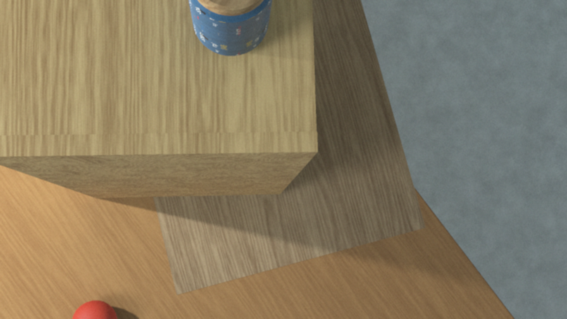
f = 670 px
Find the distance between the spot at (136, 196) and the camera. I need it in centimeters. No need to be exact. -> 98
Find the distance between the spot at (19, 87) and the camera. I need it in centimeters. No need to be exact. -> 54
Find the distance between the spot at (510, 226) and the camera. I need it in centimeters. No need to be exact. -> 196
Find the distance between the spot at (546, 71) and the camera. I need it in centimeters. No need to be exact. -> 203
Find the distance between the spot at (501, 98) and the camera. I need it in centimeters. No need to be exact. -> 201
